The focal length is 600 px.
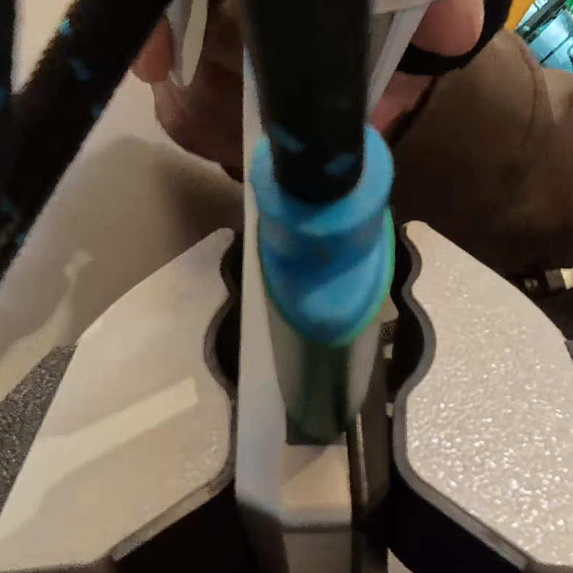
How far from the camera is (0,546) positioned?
66 millimetres

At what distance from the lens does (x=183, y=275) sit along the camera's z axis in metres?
0.110

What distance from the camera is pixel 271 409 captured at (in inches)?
2.92

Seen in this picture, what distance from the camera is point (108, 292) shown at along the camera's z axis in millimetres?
181

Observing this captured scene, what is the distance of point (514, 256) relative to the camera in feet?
0.997

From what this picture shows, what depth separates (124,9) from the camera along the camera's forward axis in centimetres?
5.3

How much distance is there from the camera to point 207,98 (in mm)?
167

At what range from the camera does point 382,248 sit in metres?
0.059
